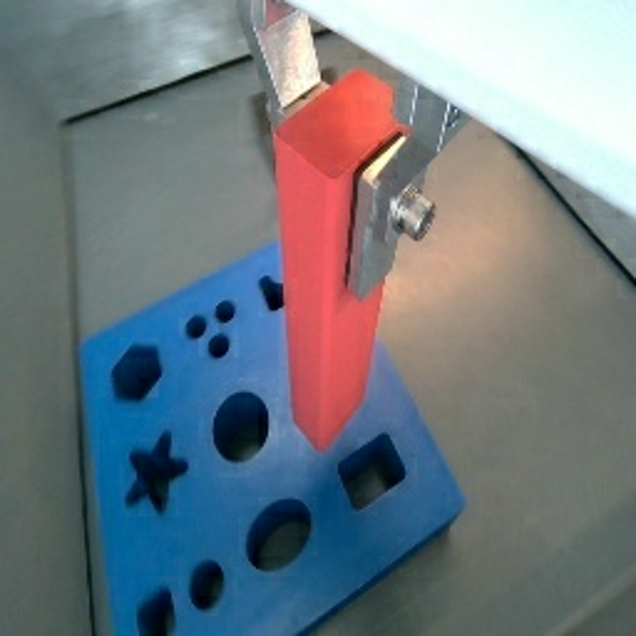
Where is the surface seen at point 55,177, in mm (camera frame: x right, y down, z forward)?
(-322, -136, 487)

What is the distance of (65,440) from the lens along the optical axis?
0.328 meters

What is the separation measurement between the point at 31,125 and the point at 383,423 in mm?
514

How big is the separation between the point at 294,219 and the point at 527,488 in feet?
0.914

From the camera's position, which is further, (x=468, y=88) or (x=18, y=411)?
(x=18, y=411)

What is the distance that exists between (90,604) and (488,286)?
405mm

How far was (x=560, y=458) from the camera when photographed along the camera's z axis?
318 millimetres

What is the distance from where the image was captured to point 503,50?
6.9 centimetres

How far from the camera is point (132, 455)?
0.286 meters

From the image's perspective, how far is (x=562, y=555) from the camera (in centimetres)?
28.7

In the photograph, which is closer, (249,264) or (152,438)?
(152,438)

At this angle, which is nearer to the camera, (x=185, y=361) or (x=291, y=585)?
(x=291, y=585)

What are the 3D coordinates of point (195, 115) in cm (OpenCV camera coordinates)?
(-16.4, -21.8, 54.9)

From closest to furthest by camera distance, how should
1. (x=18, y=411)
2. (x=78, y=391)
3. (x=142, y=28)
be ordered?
(x=18, y=411)
(x=78, y=391)
(x=142, y=28)

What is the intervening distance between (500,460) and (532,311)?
0.127 metres

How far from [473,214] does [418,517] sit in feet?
0.936

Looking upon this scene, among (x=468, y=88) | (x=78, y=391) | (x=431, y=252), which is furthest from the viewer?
(x=431, y=252)

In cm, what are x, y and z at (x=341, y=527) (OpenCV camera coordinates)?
(2.1, 10.3, 25.7)

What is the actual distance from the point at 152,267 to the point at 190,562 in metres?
0.260

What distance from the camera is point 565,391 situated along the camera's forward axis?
0.343m

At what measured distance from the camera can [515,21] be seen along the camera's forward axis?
0.067 m

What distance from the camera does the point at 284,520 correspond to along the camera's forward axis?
298 mm

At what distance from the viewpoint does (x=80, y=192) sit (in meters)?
0.490
